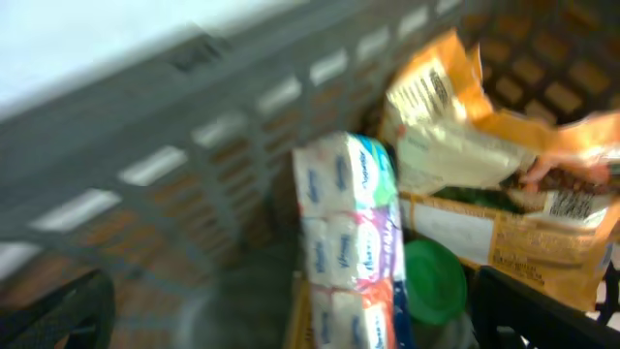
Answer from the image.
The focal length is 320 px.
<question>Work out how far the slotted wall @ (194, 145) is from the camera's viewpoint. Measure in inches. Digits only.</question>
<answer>6.0</answer>
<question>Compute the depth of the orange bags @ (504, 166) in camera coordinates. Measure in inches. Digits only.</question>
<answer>7.8</answer>
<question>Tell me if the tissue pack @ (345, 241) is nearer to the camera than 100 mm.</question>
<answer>no</answer>
